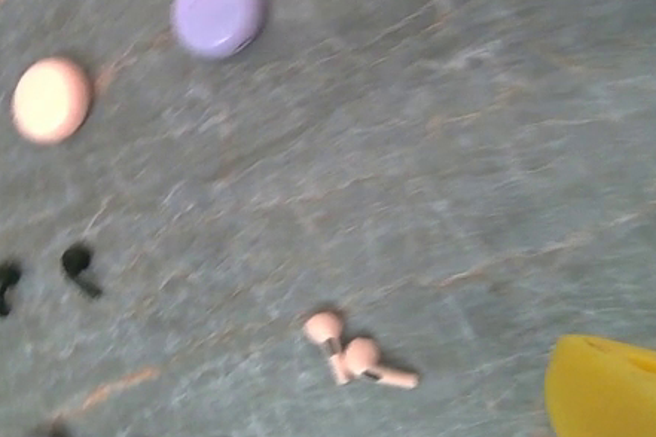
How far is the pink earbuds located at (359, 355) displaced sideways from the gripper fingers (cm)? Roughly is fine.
5 centimeters right.
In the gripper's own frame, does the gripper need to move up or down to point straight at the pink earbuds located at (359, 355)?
Down.
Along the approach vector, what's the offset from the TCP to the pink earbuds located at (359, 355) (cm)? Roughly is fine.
12 centimeters.
